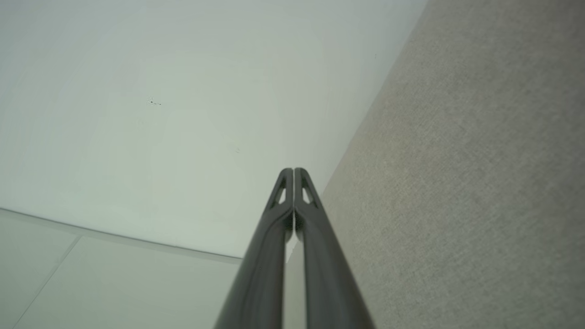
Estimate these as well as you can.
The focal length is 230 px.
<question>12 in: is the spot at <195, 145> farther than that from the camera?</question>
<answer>Yep</answer>
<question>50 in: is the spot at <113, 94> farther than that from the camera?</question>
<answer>Nope</answer>
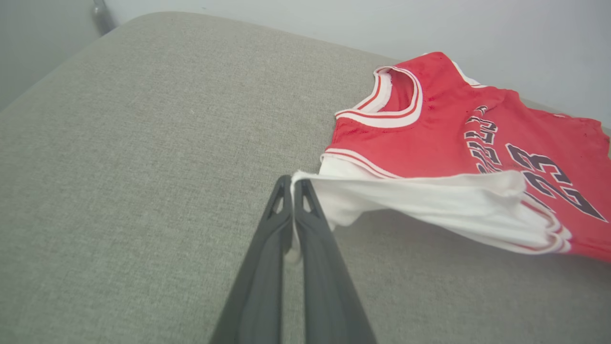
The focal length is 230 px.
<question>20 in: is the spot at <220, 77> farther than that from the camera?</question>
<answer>Nope</answer>
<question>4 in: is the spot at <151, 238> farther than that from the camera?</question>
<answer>Yep</answer>
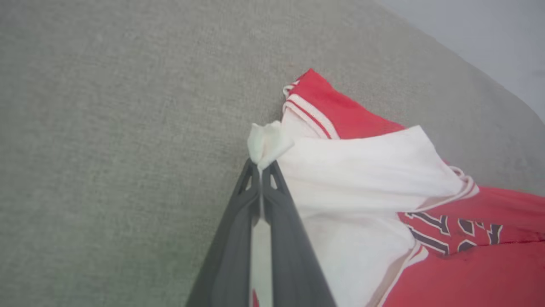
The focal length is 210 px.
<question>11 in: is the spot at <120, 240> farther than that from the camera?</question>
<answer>Nope</answer>
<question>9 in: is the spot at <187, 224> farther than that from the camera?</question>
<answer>Nope</answer>
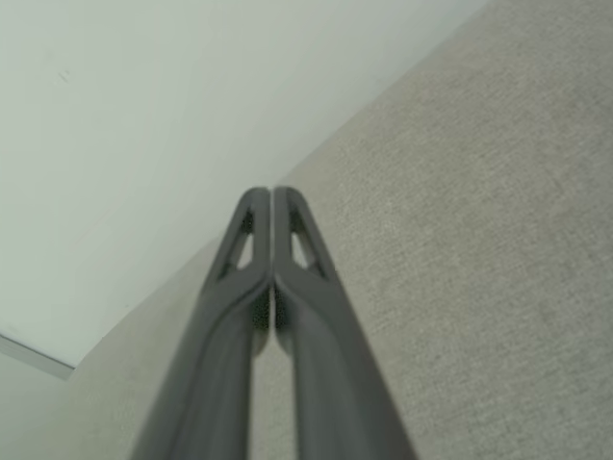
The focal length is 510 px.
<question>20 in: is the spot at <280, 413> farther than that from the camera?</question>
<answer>Nope</answer>
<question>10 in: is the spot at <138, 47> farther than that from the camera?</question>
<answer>Yep</answer>
